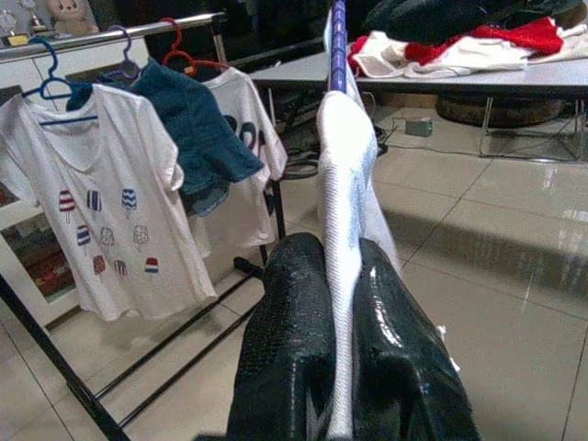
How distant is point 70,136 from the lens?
2.570ft

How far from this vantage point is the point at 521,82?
0.777 meters

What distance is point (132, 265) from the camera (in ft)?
3.077

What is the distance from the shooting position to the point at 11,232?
114.1 cm

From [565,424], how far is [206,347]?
37.28 inches

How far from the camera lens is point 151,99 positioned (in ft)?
2.742

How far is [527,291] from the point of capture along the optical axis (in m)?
1.200

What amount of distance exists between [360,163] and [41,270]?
4.764 ft

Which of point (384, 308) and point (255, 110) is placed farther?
point (255, 110)

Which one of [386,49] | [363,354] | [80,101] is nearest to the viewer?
[363,354]

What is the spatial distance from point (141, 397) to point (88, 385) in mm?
185

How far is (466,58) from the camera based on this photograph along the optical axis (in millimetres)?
885

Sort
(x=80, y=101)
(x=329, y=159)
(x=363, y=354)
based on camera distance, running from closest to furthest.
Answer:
(x=363, y=354), (x=329, y=159), (x=80, y=101)

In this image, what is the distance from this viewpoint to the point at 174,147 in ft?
2.657

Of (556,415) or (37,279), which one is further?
(37,279)

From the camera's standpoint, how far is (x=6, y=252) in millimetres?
1111

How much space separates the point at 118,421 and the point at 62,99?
81.3cm

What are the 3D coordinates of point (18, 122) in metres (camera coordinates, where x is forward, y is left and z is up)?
(0.758, 0.576, 0.204)

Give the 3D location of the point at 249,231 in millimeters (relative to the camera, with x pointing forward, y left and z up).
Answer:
(1171, 156, -32)

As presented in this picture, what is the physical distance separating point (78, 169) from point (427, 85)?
0.818 meters

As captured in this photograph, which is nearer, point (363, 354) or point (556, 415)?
point (363, 354)

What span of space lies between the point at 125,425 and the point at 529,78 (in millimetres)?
1271

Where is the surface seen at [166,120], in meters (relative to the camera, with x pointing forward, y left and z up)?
(0.861, 0.308, 0.235)
